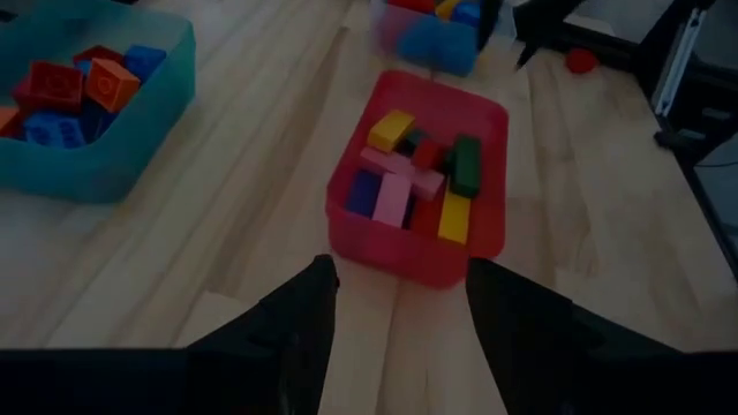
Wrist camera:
Prompt: In a sideways sweep starting at the far left edge of the camera view, does the gripper line up with the red block at pixel (54, 87) before or after its current spot?
Response: Before

Prompt: Which side of the gripper, right or left, faces toward the red block at pixel (54, 87) in the camera image?
Response: Left

Prompt: To push the teal tub at pixel (90, 173) aside, should the gripper travel along the left or right part of the frame?
Response: Left

Prompt: In a right-to-left scan of the image, is the blue block at pixel (144, 58) met after or before the midpoint?
Response: After

